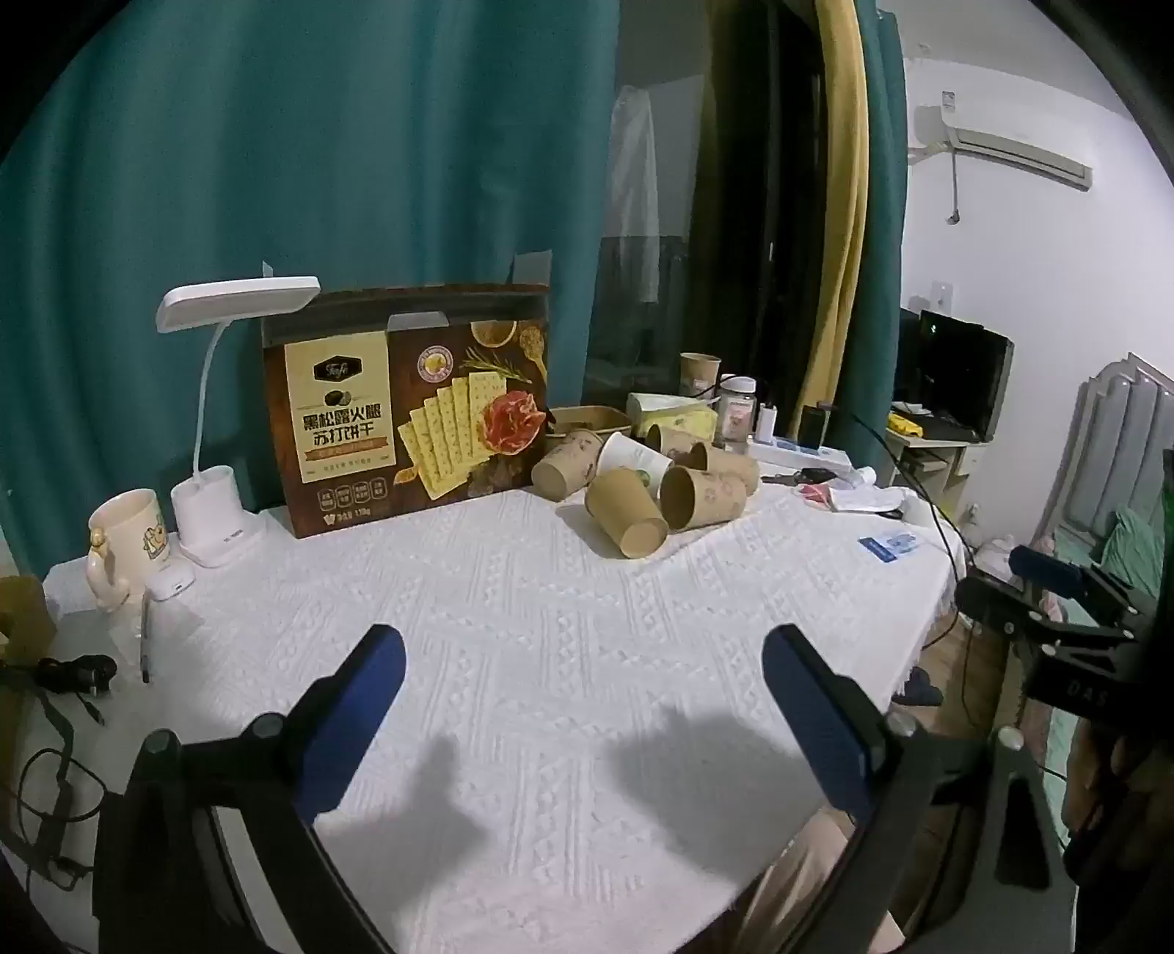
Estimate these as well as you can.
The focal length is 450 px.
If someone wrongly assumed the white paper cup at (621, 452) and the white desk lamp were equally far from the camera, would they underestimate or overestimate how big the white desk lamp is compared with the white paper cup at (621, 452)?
Overestimate.
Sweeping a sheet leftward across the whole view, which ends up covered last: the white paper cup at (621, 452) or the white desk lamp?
The white desk lamp.
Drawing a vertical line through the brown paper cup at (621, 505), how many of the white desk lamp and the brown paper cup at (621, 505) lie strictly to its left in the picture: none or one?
One.
